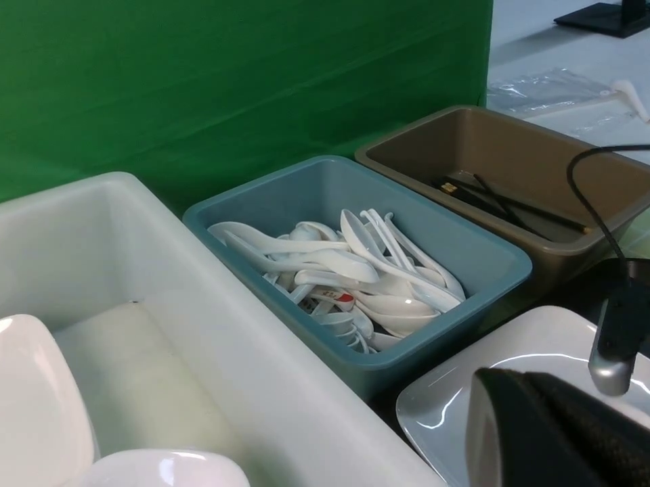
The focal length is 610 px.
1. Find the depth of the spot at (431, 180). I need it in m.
The camera is 0.872 meters from the spot at (431, 180).
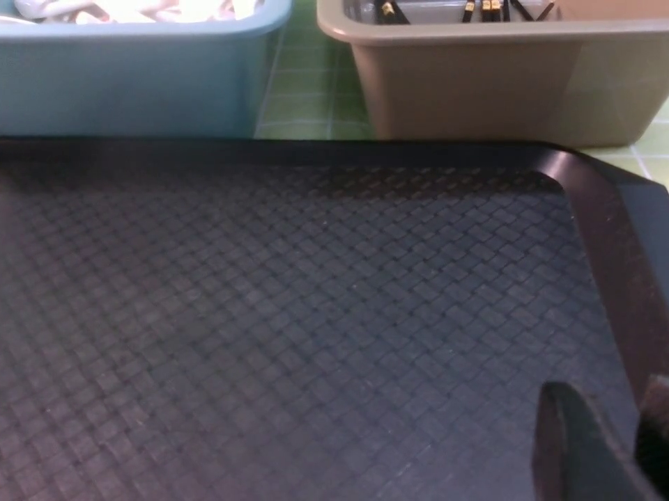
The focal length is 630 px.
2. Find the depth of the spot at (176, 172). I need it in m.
The camera is 0.390 meters from the spot at (176, 172).
